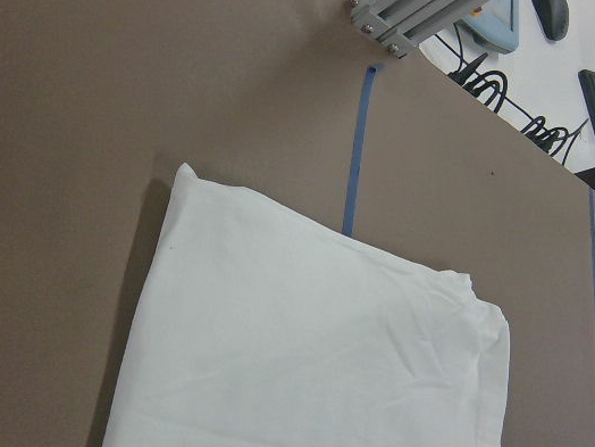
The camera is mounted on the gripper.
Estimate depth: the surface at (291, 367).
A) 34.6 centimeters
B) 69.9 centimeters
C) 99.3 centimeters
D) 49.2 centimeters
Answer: A) 34.6 centimeters
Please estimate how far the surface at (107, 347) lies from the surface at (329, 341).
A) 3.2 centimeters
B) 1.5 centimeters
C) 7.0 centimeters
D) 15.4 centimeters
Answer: D) 15.4 centimeters
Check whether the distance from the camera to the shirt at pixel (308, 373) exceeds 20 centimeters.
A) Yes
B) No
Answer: A) Yes
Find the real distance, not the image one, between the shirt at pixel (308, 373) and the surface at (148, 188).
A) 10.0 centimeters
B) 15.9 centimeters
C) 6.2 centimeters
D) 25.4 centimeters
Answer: B) 15.9 centimeters
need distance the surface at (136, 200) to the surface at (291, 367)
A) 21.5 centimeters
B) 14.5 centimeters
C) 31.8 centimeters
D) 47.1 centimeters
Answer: B) 14.5 centimeters
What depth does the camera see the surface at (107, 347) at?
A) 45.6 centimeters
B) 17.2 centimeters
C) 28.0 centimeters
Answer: C) 28.0 centimeters
